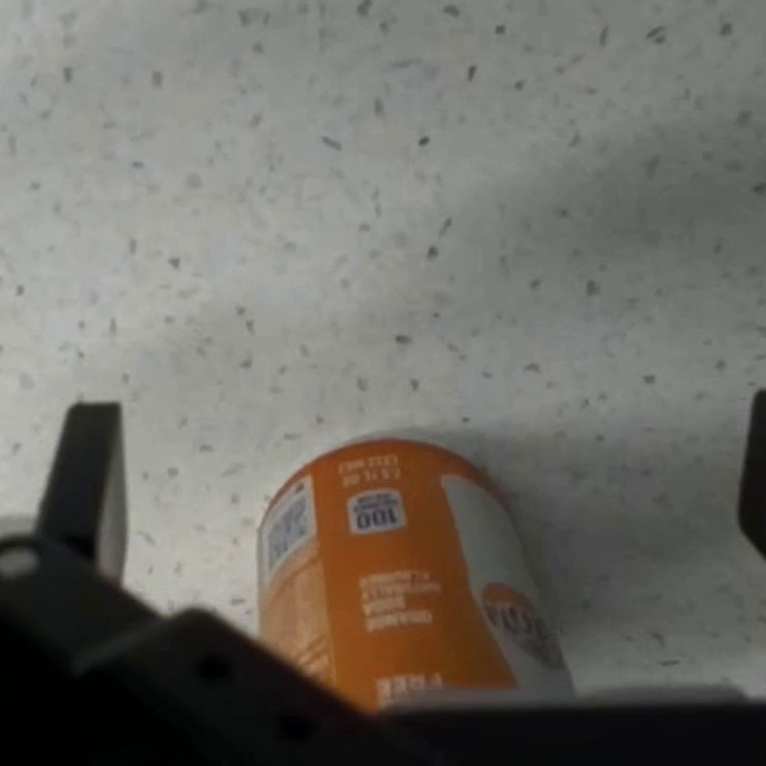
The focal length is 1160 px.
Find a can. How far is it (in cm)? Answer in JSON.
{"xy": [399, 613], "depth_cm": 19.6}
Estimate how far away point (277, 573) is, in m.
0.229
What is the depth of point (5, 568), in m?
0.111
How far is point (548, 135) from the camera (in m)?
0.219
